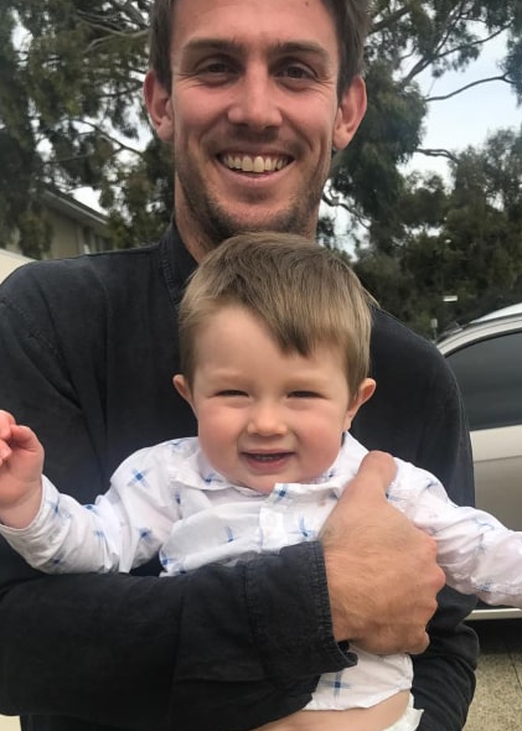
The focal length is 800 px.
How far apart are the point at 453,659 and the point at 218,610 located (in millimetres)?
806

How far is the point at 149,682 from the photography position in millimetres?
1274

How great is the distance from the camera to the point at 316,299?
5.05 feet

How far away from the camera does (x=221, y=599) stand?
4.19 feet

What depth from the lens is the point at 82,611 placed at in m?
1.29

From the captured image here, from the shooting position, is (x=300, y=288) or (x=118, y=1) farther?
(x=118, y=1)

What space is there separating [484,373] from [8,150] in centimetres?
1693

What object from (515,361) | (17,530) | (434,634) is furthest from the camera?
(515,361)

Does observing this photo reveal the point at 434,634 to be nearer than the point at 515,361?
Yes

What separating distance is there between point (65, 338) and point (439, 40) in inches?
770

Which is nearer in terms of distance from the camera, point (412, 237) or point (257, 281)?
point (257, 281)

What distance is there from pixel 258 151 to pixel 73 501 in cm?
92

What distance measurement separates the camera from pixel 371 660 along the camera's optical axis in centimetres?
149

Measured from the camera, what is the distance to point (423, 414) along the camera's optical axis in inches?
74.2

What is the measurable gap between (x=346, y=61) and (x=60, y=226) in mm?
23789

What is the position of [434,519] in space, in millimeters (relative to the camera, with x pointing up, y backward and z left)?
(-315, -1614, -354)

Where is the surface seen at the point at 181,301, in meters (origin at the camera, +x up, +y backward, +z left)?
(0.13, -1.66, 0.17)

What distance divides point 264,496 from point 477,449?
395cm

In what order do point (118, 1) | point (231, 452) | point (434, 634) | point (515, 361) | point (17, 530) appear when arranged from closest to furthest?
1. point (17, 530)
2. point (231, 452)
3. point (434, 634)
4. point (515, 361)
5. point (118, 1)

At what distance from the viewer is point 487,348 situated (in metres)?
5.62

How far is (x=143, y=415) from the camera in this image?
1.66 meters

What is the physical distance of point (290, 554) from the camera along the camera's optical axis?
1.33m

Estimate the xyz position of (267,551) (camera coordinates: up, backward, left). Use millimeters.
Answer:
(-341, -1445, -11)
